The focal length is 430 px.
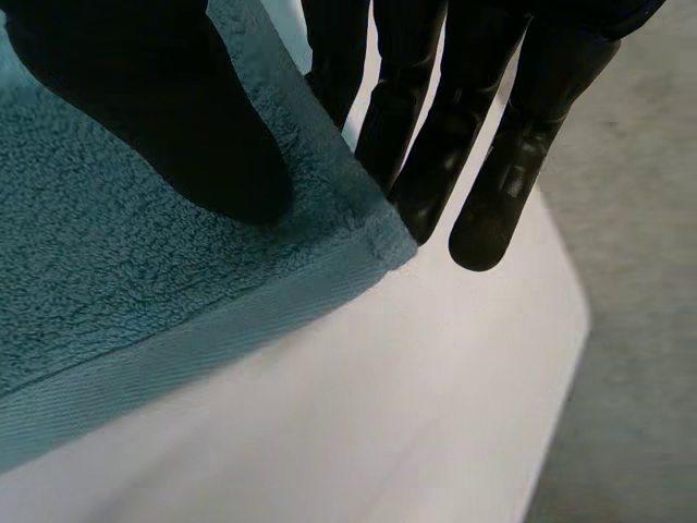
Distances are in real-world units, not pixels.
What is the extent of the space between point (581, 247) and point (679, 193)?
0.429 ft

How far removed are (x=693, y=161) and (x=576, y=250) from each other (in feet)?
0.55

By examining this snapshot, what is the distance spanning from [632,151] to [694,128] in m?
0.06

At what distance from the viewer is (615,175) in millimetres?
551

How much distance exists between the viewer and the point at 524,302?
0.43 meters

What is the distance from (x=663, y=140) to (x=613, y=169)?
0.06 meters

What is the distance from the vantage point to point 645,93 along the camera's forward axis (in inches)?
19.78

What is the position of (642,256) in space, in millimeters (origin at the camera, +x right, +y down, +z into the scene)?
(396, -2, 566)

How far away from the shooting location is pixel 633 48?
1.624 feet

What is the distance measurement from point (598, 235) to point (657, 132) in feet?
0.48

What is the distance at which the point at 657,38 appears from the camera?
0.48 metres

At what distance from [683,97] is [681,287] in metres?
0.24

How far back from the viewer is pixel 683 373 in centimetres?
58.8

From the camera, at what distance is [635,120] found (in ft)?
1.70

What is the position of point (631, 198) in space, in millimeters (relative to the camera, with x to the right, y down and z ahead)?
(371, -76, 550)

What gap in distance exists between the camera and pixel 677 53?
474mm

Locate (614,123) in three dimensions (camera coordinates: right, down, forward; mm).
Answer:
(338, -168, 532)

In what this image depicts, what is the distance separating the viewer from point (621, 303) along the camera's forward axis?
60.3 cm
